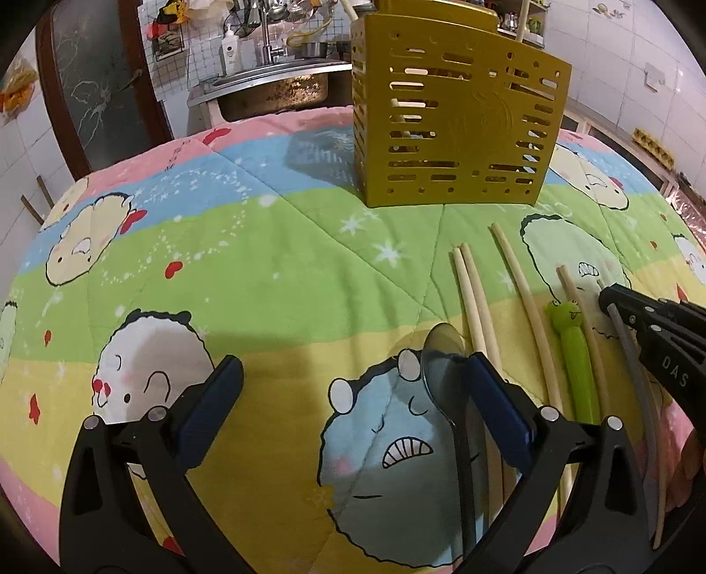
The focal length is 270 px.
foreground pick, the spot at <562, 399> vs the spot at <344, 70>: the spot at <562, 399>
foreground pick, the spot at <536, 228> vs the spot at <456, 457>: the spot at <456, 457>
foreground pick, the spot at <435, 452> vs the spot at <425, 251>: the spot at <435, 452>
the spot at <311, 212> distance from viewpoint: 17.5 cm
